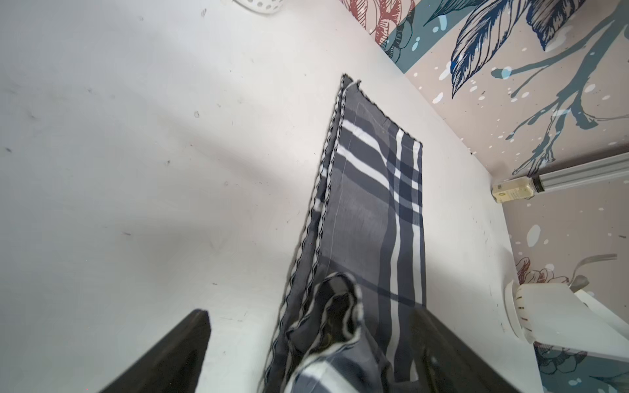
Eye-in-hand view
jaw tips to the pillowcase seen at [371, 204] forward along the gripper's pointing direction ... 193 millimeters.
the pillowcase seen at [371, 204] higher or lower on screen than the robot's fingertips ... Higher.
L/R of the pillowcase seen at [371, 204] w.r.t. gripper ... Right.
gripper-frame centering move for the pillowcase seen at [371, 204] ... 80 millimeters right / 58 millimeters down.
